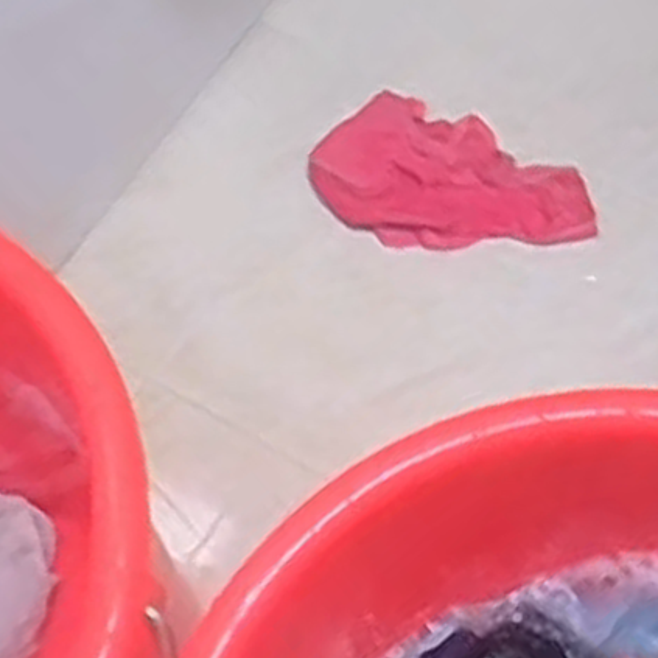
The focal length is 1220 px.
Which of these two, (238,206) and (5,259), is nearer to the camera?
(5,259)

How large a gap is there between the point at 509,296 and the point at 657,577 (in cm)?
32.6

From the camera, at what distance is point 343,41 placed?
101.2 cm

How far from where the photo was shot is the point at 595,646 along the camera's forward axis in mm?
589

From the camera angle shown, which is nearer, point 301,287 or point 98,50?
point 98,50

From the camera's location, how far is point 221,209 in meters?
0.96

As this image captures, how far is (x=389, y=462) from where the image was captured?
1.583 ft

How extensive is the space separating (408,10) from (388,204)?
0.703 feet

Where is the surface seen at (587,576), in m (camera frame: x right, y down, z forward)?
(0.127, 0.122, 0.591)

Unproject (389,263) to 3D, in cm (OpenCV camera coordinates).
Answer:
(4.5, -4.8, 89.4)

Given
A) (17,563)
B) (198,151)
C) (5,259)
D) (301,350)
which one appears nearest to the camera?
(5,259)

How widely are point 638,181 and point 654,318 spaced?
0.10 m

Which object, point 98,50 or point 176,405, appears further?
point 176,405

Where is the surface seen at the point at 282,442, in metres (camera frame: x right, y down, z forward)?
(-0.031, 0.079, 0.857)

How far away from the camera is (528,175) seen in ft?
2.96

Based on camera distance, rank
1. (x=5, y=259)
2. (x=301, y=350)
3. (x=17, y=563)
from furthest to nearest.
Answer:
(x=301, y=350)
(x=17, y=563)
(x=5, y=259)

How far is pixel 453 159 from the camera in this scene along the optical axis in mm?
912

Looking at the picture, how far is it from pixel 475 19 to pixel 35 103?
0.41 m

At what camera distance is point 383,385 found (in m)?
0.85

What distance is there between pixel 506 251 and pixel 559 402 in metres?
0.42

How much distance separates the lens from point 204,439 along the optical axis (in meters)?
0.87

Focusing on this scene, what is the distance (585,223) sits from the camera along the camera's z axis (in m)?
0.88

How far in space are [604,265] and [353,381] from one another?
19.9cm
